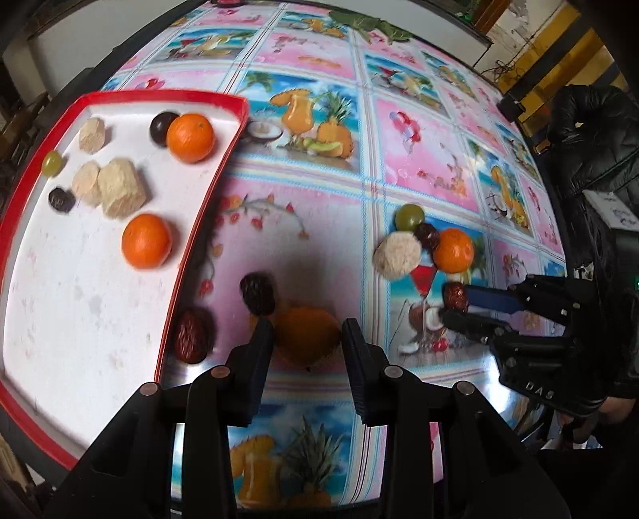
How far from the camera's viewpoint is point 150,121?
16.1 cm

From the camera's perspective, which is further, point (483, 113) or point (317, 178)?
point (483, 113)

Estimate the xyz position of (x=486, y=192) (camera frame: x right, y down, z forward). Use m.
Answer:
(0.219, -0.085, 0.235)

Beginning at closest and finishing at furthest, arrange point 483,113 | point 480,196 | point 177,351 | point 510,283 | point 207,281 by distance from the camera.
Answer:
1. point 177,351
2. point 207,281
3. point 510,283
4. point 480,196
5. point 483,113

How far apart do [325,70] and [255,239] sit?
0.23m

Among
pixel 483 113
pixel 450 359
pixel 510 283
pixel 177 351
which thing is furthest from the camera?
pixel 483 113

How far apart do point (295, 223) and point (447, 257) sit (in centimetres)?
11.6

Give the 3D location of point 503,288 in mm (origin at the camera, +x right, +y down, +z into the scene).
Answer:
(211, 29, 202)

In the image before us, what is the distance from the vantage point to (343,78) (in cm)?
23.1

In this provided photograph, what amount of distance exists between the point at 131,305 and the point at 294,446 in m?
0.14

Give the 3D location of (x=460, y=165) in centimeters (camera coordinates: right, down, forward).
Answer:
(18.0, -11.4, 23.4)

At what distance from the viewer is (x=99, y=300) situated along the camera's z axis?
11.9 cm

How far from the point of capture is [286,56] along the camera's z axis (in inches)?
8.95

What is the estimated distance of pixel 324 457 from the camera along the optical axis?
0.410 ft

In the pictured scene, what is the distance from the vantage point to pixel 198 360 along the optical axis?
0.386 ft

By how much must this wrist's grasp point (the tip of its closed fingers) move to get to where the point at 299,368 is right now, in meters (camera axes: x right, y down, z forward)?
(-0.005, 0.031, 0.010)

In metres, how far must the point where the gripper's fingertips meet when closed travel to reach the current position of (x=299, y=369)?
0.03

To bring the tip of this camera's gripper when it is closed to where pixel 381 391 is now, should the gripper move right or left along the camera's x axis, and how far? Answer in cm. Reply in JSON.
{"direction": "right", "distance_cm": 2.5}

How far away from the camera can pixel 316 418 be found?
0.13 meters

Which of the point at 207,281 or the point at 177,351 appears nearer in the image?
the point at 177,351

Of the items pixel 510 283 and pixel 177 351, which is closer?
pixel 177 351

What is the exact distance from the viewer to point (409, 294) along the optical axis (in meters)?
0.17

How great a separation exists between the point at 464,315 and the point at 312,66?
0.30 m

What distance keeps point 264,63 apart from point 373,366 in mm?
309

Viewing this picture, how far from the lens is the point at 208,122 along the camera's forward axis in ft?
0.47

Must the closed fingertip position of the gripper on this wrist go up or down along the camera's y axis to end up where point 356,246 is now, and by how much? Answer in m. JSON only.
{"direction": "up", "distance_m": 0.046}

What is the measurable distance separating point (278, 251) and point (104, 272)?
0.12 m
